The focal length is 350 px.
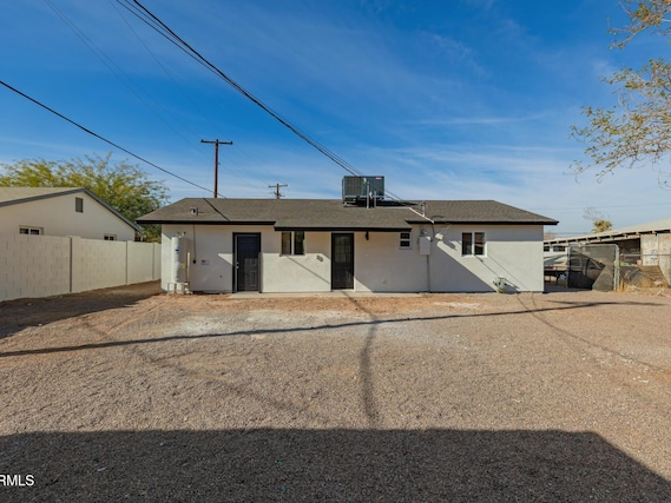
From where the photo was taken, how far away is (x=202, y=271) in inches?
514

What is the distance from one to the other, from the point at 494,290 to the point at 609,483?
1219 centimetres

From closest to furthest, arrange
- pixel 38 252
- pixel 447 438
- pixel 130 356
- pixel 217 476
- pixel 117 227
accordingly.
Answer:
pixel 217 476, pixel 447 438, pixel 130 356, pixel 38 252, pixel 117 227

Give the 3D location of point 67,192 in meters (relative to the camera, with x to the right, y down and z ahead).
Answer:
(-12.07, -2.65, 15.58)

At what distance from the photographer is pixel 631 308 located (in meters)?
10.5

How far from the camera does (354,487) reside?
7.88 ft

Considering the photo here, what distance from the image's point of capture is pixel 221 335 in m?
6.72

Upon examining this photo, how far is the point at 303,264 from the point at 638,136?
10211mm

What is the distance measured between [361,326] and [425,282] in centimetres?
682

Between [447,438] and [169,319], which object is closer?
[447,438]

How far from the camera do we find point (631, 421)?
11.3 feet

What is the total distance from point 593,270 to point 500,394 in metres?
14.6

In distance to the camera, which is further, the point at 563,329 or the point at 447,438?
the point at 563,329

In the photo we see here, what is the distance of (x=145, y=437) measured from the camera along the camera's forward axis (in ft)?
9.81

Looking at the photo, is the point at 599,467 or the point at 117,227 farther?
the point at 117,227

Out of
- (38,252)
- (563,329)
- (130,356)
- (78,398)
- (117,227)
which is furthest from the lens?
(117,227)

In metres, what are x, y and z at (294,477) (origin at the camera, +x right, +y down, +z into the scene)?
(-0.29, 1.61, 2.49)

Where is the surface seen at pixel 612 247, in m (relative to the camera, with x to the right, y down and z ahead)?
(11.32, -0.14, 14.65)

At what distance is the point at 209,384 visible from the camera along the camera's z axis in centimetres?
422

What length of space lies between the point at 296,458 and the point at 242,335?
4.29 m

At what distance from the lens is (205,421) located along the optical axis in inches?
131

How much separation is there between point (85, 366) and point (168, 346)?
49.4 inches

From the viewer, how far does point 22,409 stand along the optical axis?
3.46 meters
